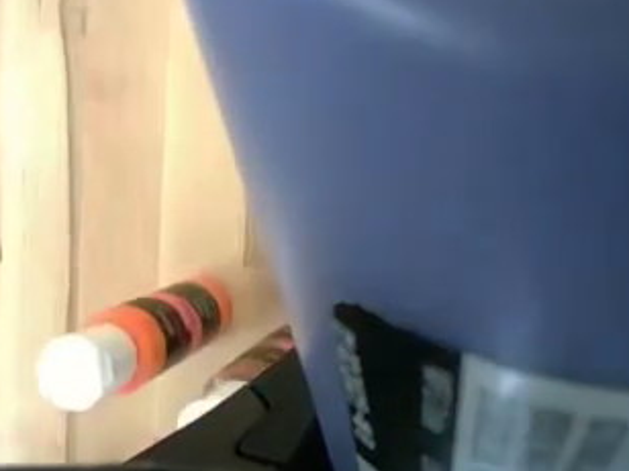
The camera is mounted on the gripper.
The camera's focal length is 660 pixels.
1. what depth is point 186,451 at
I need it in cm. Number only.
6
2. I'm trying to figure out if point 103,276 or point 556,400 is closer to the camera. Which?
point 556,400
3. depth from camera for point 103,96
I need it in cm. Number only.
35
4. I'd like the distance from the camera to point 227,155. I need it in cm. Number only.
33
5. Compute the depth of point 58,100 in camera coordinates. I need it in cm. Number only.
36
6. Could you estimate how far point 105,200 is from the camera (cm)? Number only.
35
